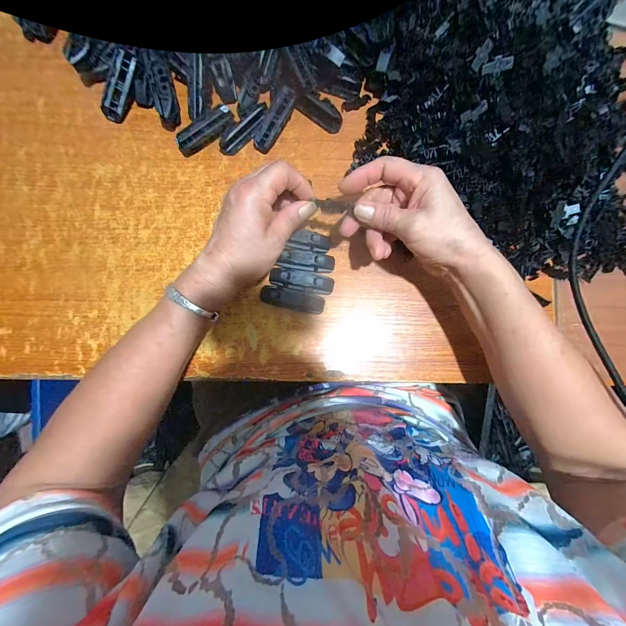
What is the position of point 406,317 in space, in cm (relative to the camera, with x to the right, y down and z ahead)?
(11.1, 0.6, 33.8)

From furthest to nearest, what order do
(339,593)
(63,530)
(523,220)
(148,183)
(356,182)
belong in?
(148,183) → (523,220) → (356,182) → (63,530) → (339,593)

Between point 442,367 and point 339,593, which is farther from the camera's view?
point 442,367

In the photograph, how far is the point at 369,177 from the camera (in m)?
0.27

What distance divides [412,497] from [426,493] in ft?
0.04

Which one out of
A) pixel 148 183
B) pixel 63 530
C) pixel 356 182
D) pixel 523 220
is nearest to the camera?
pixel 63 530

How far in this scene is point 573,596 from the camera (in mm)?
146

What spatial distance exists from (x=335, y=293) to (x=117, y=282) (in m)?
0.26

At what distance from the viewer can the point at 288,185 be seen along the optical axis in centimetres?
25.9

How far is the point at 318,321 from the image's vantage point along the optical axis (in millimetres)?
337

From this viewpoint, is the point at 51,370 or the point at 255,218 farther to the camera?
the point at 51,370

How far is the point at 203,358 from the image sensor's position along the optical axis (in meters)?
0.33

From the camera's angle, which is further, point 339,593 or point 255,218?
point 255,218

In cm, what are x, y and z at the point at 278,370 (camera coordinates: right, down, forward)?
(-3.9, 6.6, 33.1)

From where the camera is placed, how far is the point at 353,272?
13.41 inches

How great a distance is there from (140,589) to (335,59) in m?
0.49

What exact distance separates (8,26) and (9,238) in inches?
10.50

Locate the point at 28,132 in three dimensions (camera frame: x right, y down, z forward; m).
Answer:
(-0.342, -0.217, 0.344)

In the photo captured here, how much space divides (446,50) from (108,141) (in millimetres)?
387

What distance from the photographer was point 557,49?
9.83 inches

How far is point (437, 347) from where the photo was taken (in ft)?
1.10

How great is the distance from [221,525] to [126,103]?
0.45m

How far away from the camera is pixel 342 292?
0.34 meters
